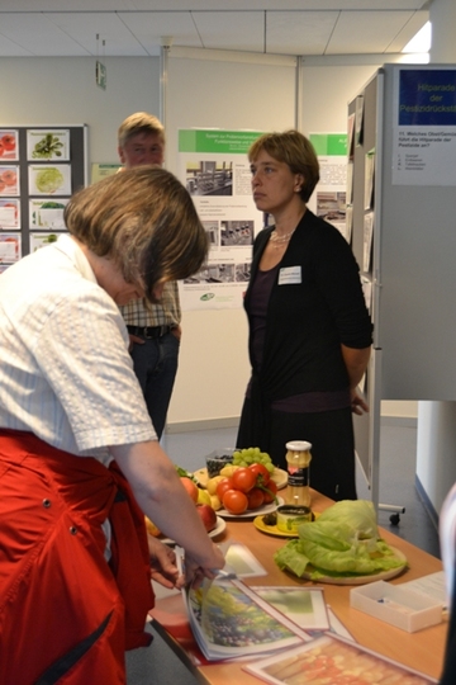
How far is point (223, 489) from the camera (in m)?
2.172
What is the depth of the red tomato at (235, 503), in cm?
210.7
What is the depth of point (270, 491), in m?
2.199
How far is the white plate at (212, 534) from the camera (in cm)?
200.6
